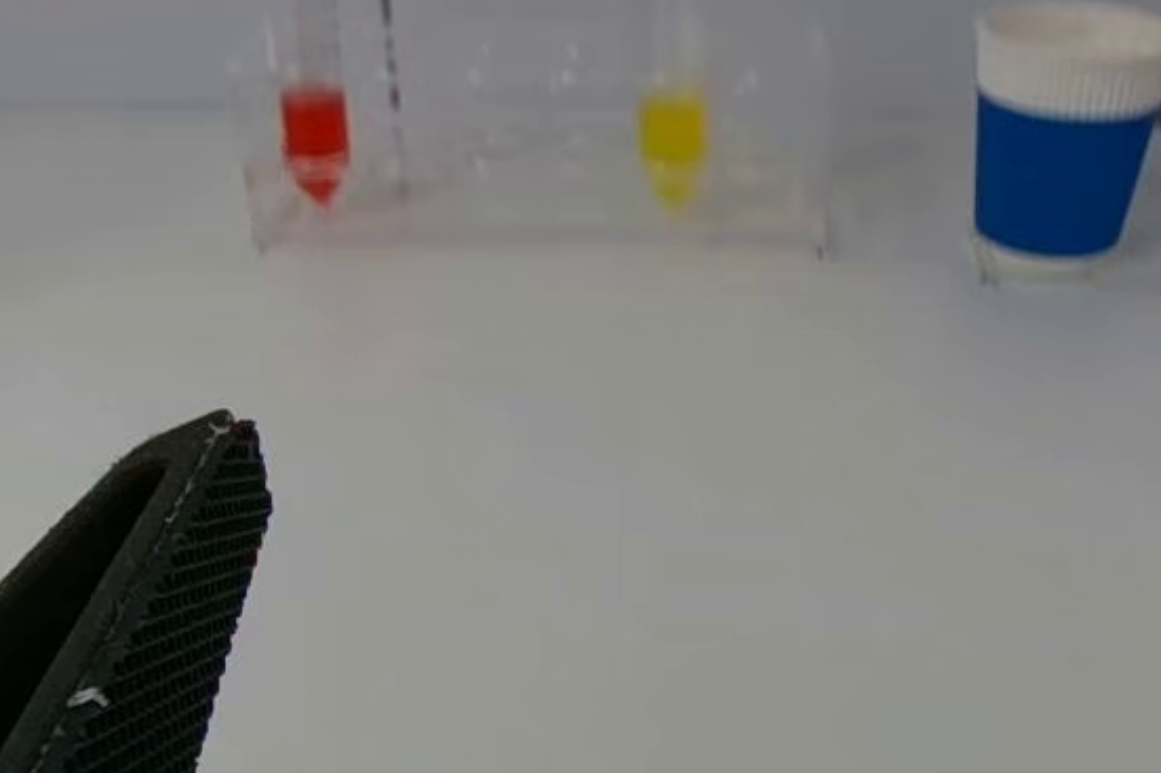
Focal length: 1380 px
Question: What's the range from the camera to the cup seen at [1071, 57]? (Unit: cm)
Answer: Somewhere near 49.3 centimetres.

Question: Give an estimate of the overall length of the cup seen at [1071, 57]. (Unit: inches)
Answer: 4.3 inches, roughly.

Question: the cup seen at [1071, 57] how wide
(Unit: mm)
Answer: Best guess: 64 millimetres.

